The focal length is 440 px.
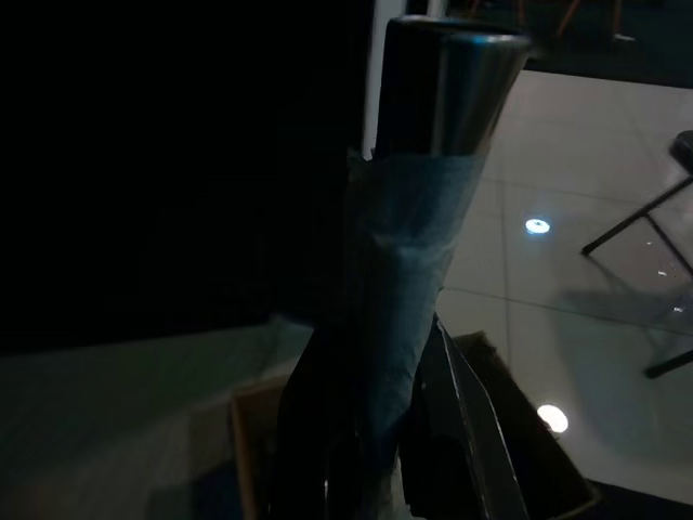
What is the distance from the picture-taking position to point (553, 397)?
2.909ft

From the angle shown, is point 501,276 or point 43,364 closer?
point 43,364

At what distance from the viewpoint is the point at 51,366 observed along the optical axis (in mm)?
881

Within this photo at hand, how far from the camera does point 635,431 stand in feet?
2.764

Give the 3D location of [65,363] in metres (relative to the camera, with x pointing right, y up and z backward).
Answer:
(-0.572, -0.208, -0.886)

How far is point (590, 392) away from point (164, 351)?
89.9 centimetres

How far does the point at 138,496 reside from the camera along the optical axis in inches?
29.51

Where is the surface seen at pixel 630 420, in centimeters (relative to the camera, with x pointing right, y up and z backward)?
(57.3, -31.7, -85.7)

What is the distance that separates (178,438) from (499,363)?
59.5 cm

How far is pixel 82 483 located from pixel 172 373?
23.2 cm

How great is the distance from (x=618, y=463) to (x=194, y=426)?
80.0cm

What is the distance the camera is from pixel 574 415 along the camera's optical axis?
861 mm

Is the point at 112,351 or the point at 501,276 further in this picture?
the point at 501,276

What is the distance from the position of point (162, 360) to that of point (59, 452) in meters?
0.231

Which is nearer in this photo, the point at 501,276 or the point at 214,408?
the point at 214,408

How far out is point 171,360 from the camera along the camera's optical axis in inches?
35.47

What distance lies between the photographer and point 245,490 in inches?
23.39

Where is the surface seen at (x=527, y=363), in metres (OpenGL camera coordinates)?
(0.401, -0.221, -0.942)

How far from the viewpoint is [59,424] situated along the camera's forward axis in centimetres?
81.4

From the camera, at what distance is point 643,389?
2.970ft

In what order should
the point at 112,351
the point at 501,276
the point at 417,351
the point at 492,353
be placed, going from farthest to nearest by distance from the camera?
the point at 501,276 → the point at 112,351 → the point at 492,353 → the point at 417,351

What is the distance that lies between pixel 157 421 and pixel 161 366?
11.6cm

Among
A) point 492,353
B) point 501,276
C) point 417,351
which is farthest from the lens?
point 501,276
